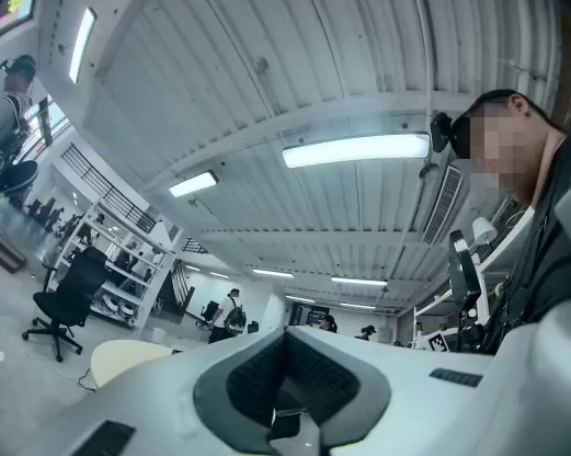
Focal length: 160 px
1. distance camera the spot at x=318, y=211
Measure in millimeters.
2495mm.
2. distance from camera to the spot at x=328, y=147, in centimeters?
126.3cm.
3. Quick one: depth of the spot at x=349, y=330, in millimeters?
4403mm.
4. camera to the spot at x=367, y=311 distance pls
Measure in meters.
4.592m.
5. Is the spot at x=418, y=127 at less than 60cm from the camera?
No.
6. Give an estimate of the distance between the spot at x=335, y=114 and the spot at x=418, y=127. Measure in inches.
31.0in.
